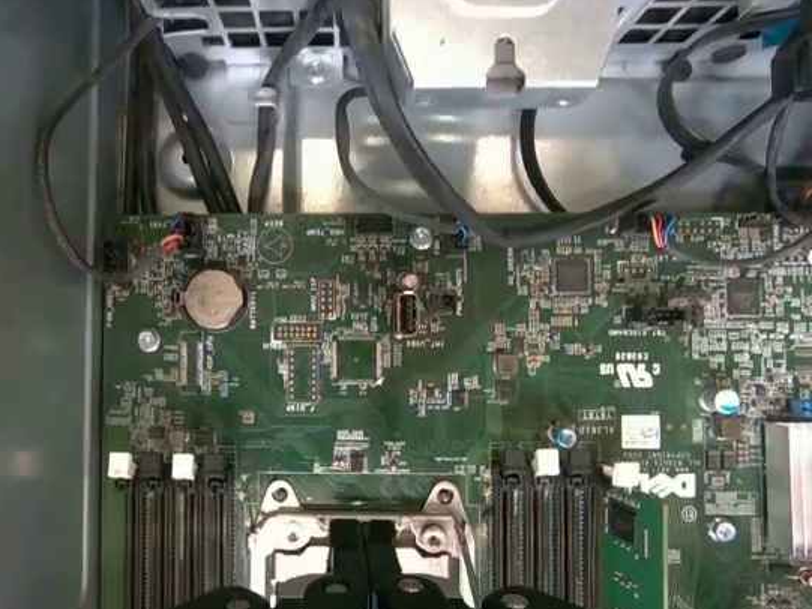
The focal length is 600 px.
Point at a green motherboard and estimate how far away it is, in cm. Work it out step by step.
Position in the image: (353, 359)
Endpoints: (103, 424), (798, 447)
Apparent size = sqrt((798 - 103)^2 + (447 - 424)^2) = 695 px
Physical size ≈ 22.8 cm
Depth = focal length * physical size / apparent size = 600 * 22.8 / 695 = 19.7 cm
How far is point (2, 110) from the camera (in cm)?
15.2
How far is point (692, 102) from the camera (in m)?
0.219
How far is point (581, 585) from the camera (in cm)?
19.6
